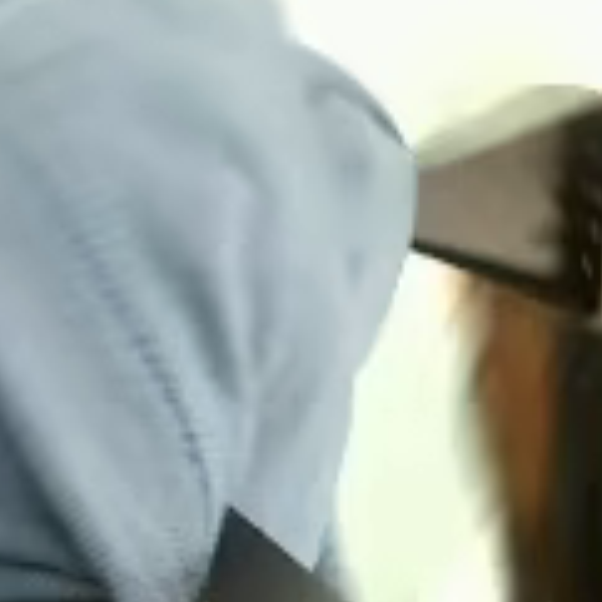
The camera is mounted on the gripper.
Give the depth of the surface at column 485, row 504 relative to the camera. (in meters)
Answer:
0.624 m
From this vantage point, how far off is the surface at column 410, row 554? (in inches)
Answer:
22.0 in
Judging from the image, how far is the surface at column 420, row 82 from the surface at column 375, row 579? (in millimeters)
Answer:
227 mm
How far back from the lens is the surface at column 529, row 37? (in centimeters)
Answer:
64.0 cm
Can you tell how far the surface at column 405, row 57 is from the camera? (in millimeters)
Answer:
548 mm
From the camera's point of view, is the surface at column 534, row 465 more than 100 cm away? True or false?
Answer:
False
